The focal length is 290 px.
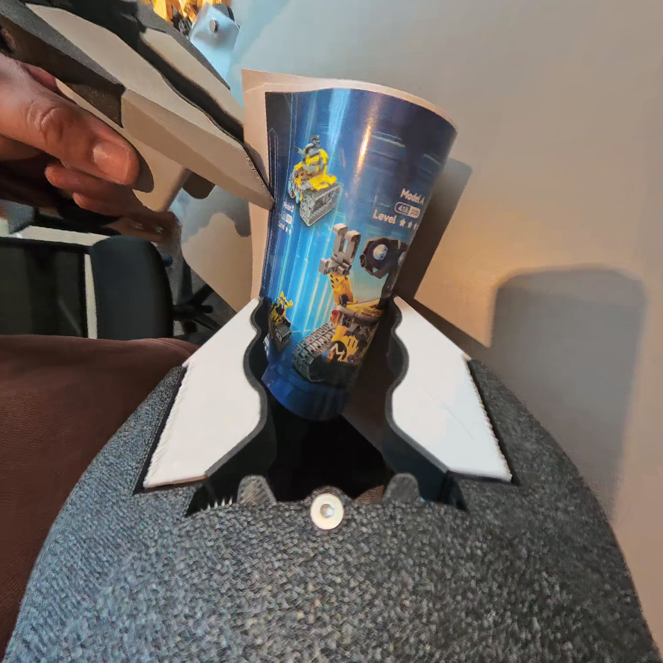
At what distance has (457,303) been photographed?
13.6cm

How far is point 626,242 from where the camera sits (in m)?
0.104

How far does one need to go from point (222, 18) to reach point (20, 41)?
10.78 inches

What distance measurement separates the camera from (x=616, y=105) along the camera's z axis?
10.2 centimetres

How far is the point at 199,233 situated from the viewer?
23.2 centimetres

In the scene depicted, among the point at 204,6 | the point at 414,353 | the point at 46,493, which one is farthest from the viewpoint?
the point at 204,6

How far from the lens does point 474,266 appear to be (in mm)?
131

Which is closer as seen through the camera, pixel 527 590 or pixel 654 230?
pixel 527 590

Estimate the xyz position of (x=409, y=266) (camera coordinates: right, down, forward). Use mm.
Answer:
(39, -34, 146)

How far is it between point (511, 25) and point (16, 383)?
312mm

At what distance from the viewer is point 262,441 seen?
71 millimetres

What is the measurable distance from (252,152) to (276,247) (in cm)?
4.8

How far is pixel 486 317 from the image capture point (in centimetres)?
13.1

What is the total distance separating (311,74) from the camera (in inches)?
6.45

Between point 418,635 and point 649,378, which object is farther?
point 649,378

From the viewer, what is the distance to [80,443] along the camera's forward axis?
0.172 metres

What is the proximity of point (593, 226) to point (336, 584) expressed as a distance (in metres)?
0.141

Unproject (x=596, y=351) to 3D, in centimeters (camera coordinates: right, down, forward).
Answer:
(10.2, 0.7, 11.2)

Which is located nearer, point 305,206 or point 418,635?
point 418,635

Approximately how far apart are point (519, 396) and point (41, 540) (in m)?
0.242

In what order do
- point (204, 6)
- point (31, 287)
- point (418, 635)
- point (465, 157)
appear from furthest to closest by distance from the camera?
1. point (31, 287)
2. point (204, 6)
3. point (465, 157)
4. point (418, 635)

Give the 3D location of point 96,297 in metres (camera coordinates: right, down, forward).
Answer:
(-0.897, -0.129, 1.088)

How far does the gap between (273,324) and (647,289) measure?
0.143 meters
